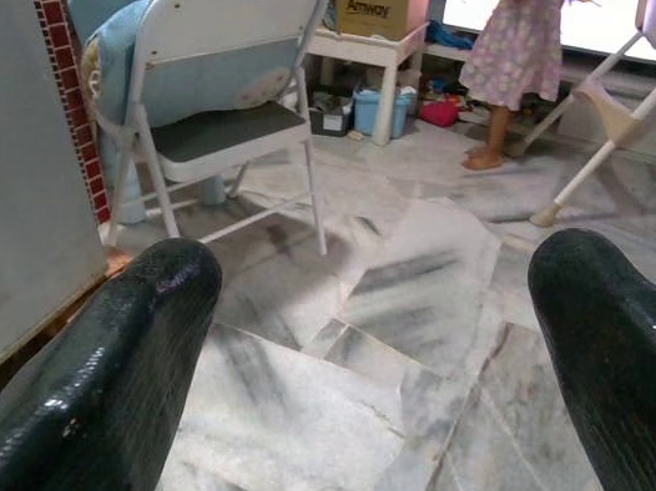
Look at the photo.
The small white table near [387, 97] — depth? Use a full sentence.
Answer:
From the lens, the small white table near [387, 97] is about 74.7 in away.
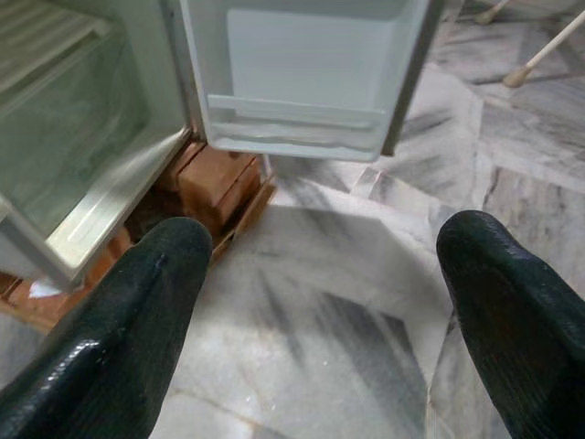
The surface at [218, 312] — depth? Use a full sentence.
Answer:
From the lens, the surface at [218, 312] is about 33.0 in away.
